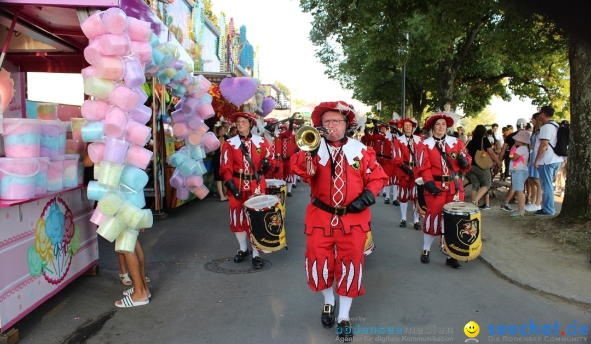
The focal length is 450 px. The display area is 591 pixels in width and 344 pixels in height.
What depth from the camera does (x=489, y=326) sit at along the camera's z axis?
4.10 m

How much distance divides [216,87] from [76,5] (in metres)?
7.89

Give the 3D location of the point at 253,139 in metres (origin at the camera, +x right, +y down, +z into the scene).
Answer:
(-0.58, -0.45, 6.20)

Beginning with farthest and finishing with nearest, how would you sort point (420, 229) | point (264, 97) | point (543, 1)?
point (264, 97), point (420, 229), point (543, 1)

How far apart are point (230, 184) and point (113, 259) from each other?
2.06 m

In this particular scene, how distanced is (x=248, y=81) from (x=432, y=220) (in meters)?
4.65

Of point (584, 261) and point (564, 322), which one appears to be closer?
point (564, 322)

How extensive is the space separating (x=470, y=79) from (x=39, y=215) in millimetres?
18534

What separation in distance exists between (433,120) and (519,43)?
5.71 metres

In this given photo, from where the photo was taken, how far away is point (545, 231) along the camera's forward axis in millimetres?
7188

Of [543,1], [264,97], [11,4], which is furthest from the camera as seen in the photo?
[264,97]

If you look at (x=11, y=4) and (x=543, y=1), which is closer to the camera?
(x=543, y=1)

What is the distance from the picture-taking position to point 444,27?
990 centimetres

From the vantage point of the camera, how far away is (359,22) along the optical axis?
10.3 metres

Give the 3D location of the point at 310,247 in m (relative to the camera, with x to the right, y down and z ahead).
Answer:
(0.13, 0.68, 4.02)

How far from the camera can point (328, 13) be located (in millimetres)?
10672

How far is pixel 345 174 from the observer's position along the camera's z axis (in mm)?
3947

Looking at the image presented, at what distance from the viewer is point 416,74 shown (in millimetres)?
20953

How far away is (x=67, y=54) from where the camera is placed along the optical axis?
679cm

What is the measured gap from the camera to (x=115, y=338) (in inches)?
155

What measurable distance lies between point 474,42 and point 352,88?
38.1 ft

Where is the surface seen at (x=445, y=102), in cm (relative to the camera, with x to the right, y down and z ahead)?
(492, -229, 1479)

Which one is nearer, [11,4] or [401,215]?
[11,4]
